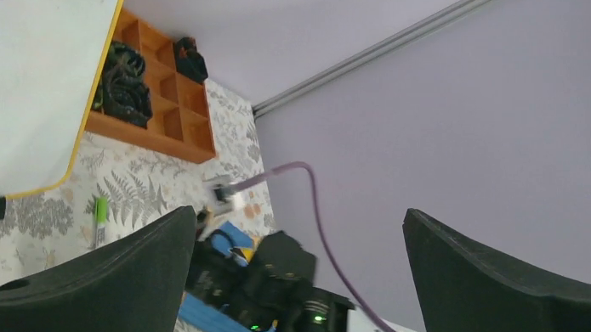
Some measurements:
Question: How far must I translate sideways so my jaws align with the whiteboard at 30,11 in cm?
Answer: 24.2 centimetres to the left.

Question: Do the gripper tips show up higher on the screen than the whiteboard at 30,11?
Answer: No.

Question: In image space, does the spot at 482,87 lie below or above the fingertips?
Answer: Above.

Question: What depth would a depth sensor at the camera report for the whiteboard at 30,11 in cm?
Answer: Roughly 31.9 centimetres.

